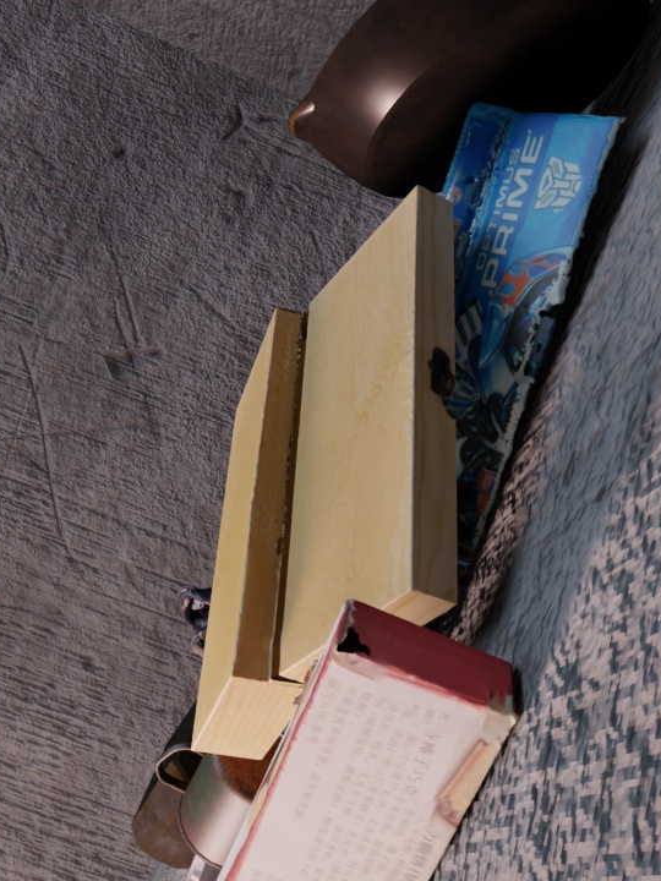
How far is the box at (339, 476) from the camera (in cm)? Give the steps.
Edges: (421, 189), (202, 752)
Actual size ≈ 34.3 cm
Size in the image = sqrt((421 - 202)^2 + (752 - 189)^2) = 604 px
Focal length ≈ 1120 px
Distance from the camera = focal length * actual size / size in the image = 1120 * 34.3 / 604 = 63.6 cm
